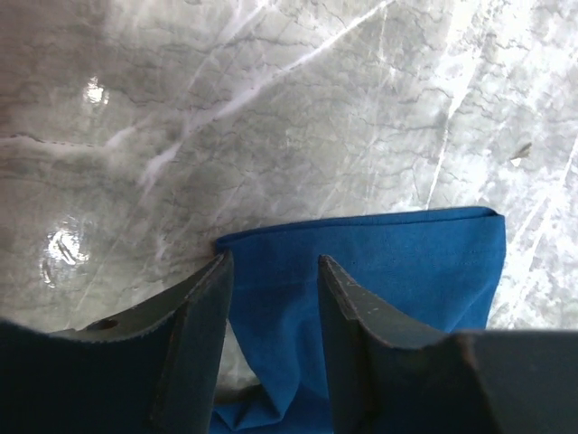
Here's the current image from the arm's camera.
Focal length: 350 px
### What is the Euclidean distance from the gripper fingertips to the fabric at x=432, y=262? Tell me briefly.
roughly 9 centimeters

